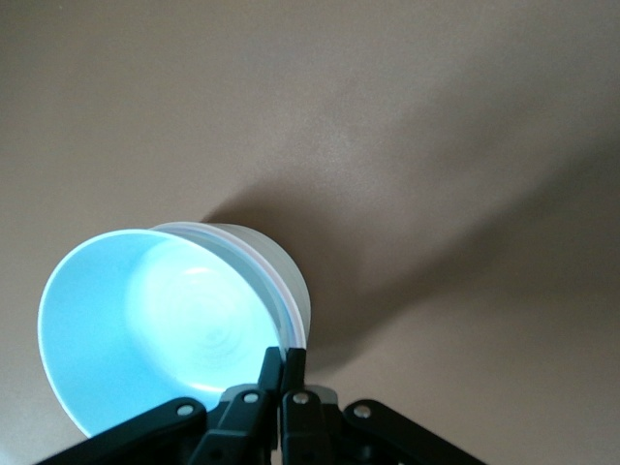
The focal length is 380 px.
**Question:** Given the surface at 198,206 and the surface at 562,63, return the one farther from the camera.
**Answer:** surface at 198,206

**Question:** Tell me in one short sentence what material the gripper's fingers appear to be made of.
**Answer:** They appear to be made of black plastic or metal.

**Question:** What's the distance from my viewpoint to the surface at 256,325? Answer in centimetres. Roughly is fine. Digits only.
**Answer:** 20

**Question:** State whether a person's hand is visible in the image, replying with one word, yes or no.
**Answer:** No

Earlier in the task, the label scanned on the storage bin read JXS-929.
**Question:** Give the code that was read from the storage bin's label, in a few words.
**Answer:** JXS-929

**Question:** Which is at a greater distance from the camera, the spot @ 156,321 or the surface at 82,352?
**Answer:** spot @ 156,321

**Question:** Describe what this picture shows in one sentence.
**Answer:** A black gripper is at the rim of what look like nested pale cups, with a bright bluish-white interior, against a plain beige-grey surface marked by dark shadows.

